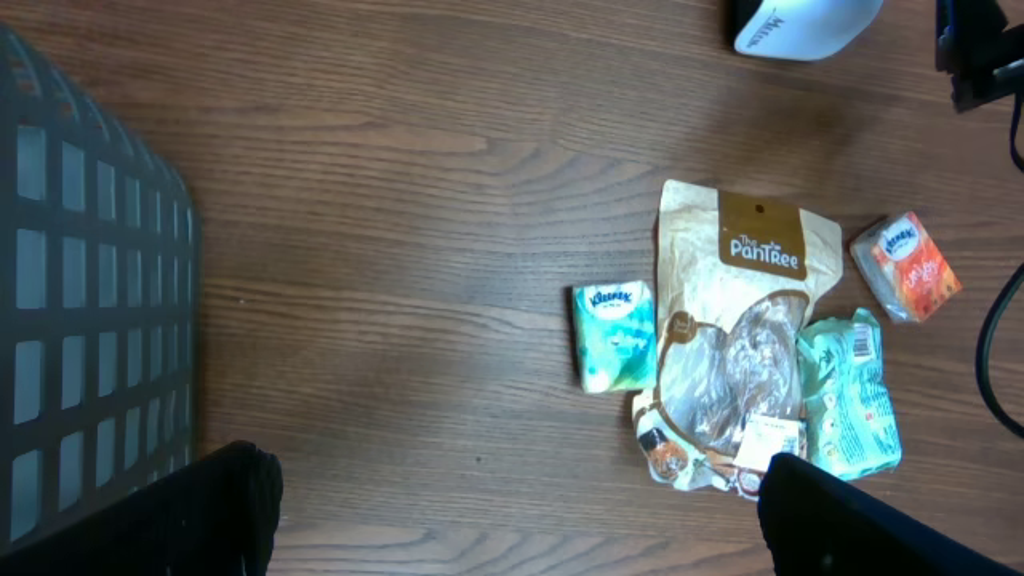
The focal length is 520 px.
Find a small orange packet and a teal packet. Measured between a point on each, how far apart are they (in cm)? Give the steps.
Small orange packet: at (908, 274), depth ≈ 40.1 cm
Teal packet: at (855, 448), depth ≈ 38.6 cm
Gap across the image ≈ 14.1 cm
Depth gap = 40.1 − 38.6 = 1.5 cm
Distance = √(gap across the image² + depth gap²) = √(14.1² + 1.5²) = 14.2 cm
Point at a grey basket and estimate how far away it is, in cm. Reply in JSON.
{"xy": [98, 213], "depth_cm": 20.1}
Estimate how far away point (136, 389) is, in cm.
23.4
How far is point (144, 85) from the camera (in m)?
0.349
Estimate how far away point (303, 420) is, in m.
0.358
